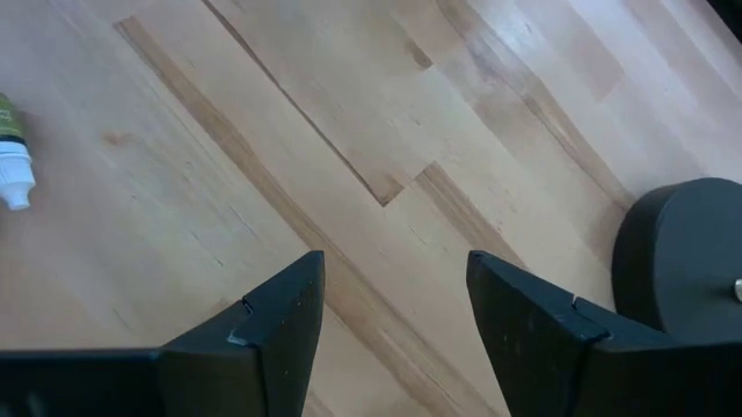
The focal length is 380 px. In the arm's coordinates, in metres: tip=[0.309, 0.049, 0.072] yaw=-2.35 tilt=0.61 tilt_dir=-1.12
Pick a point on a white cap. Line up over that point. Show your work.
White cap: pixel (19, 181)
Spot straight below the gripper: (352, 279)
Gap right in the image ≈ -0.137 m
Gap up in the image ≈ 0.036 m
Image right, in the arm's axes = (cos(yaw), sin(yaw)) = (cos(-2.35), sin(-2.35)) = (-0.703, -0.711)
Image up, in the arm's axes = (-sin(yaw), cos(yaw)) = (0.711, -0.703)
Move = gap right × image right + gap up × image up = -0.137 × (-0.703, -0.711) + 0.036 × (0.711, -0.703) = (0.122, 0.072) m
New position = tip + move = (0.309, 0.049) + (0.122, 0.072) = (0.431, 0.121) m
Length of the move = √(0.122² + 0.072²) = 0.142 m
Lined up before moving (within 0.02 m)? 0.142 ≥ 0.02, so no
